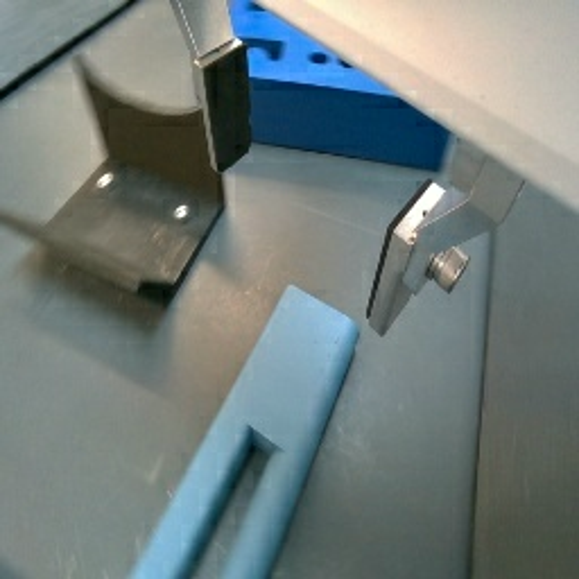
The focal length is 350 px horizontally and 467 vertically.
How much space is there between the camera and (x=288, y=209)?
297 millimetres

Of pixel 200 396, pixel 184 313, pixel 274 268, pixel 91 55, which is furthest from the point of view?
pixel 91 55

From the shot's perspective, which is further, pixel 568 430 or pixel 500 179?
pixel 568 430

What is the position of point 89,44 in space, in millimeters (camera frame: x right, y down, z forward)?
(-246, -234, 444)

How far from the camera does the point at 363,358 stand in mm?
229

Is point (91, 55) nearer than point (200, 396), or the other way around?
point (200, 396)

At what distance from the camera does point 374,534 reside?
17.9 cm

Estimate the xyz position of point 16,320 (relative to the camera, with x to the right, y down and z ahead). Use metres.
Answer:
(-0.183, 0.016, 0.241)

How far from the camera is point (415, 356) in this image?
0.753 feet

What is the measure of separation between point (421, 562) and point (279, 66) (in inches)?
11.61

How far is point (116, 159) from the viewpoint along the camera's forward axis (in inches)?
12.27

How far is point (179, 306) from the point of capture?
0.247 meters

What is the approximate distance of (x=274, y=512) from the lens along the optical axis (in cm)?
16.7

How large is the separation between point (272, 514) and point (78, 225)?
224 millimetres

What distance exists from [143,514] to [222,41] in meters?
0.174

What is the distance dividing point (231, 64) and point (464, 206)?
98 mm

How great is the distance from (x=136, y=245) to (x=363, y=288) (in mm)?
170

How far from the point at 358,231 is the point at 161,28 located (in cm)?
36.8

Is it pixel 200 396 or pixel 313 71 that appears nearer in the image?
pixel 200 396

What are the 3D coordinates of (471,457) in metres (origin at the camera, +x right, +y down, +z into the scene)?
(0.107, 0.072, 0.198)

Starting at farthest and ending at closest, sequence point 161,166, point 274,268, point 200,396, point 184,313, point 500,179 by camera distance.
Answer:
point 161,166
point 274,268
point 184,313
point 200,396
point 500,179

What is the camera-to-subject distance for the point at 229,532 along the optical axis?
0.179 meters

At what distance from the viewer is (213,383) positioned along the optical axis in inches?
8.63
